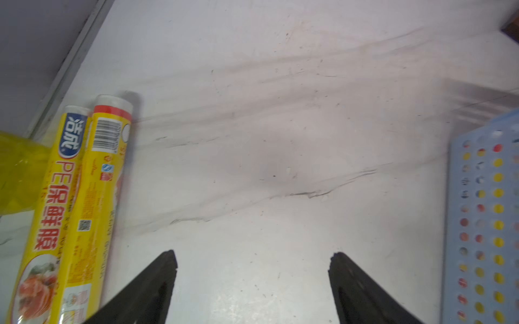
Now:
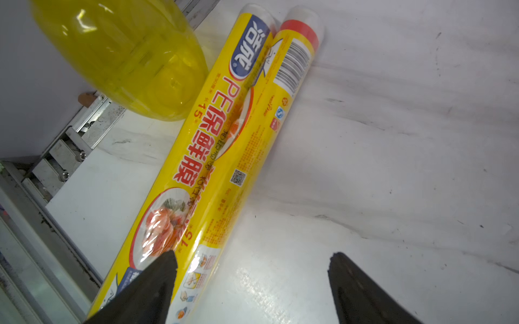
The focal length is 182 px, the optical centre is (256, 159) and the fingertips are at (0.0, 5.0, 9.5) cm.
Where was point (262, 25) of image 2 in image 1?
[78, 116]
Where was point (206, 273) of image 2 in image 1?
[83, 307]
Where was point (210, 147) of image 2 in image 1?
[63, 213]
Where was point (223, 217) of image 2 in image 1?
[81, 258]
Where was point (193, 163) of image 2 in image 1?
[49, 231]
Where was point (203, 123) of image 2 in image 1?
[49, 199]
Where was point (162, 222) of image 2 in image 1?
[33, 287]
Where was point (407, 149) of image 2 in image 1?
[216, 149]
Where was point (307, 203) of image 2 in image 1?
[162, 217]
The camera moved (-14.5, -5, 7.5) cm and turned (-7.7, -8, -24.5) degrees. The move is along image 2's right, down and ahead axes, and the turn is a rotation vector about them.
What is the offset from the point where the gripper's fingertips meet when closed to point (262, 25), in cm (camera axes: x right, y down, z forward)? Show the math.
In image 1: (78, 116)
Lens distortion: small
Corrected for the turn = (78, 116) rotated by (7.7, 8, 24.5) degrees = (148, 33)
Disparity in x = 148 − 262 = -114 px
Pixels from centre = 148 − 256 = -108 px
Depth = (focal length × move right − pixels from centre × move ahead) ÷ disparity = (182 × (-14.5) − (-108) × 7.5) ÷ (-114) = (-2639 − (-810)) ÷ (-114) = -1829 ÷ (-114) = 16.0 cm
Right of the camera ≈ 0.6 cm
Down from the camera ≈ -11.0 cm
Offset = (right, down, depth) − fingertips = (0.6, -11.0, 16.0) − (0.0, 5.0, 9.5) = (0.6, -16.0, 6.5) cm
Would the fingertips close on that exact spot? no
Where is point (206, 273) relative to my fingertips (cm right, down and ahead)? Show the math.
In image 1: (83, 307)
Lens distortion: small
Corrected for the turn = (83, 307) rotated by (7.7, 8, 24.5) degrees = (103, 194)
Disparity in x = 103 − 206 = -103 px
Pixels from centre = 103 − 256 = -153 px
Depth = (focal length × move right − pixels from centre × move ahead) ÷ disparity = (182 × (-14.5) − (-153) × 7.5) ÷ (-103) = (-2639 − (-1147.5)) ÷ (-103) = -1491.5 ÷ (-103) = 14.5 cm
Right of the camera ≈ -3.9 cm
Down from the camera ≈ 8.5 cm
Offset = (right, down, depth) − fingertips = (-3.9, 8.5, 14.5) − (0.0, 5.0, 9.5) = (-3.9, 3.5, 5.0) cm
Would the fingertips close on that exact spot? no
